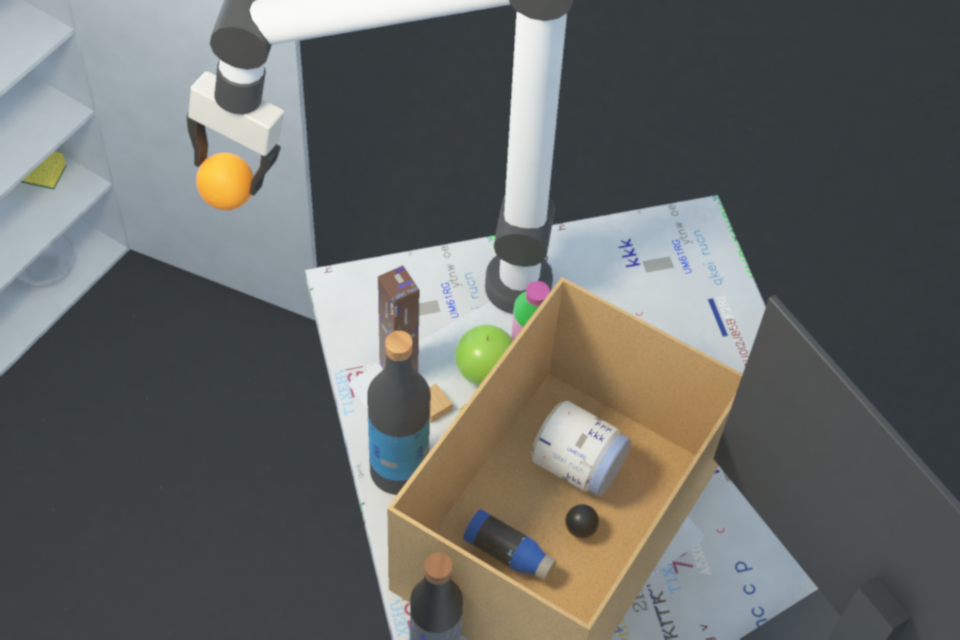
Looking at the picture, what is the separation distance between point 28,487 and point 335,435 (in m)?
0.594

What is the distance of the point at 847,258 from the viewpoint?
3373mm

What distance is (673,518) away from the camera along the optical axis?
185.4 centimetres

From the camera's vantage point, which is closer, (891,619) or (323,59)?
(891,619)

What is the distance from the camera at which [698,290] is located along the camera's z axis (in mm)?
2181

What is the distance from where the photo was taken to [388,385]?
1.804 m

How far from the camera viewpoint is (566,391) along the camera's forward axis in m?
2.076

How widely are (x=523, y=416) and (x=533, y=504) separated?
12.9cm

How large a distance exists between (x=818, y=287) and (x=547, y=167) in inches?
60.95

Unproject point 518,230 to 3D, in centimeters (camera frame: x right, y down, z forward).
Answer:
(5.0, -11.5, 200.5)

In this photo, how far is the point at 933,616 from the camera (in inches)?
62.24

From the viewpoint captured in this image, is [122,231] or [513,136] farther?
[122,231]

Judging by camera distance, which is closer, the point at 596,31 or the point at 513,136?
the point at 513,136

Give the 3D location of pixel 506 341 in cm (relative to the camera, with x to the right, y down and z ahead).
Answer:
(3.5, 2.8, 203.6)

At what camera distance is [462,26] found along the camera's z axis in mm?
3708

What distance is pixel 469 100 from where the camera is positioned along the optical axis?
11.743ft

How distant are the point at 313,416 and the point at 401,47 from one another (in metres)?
1.016
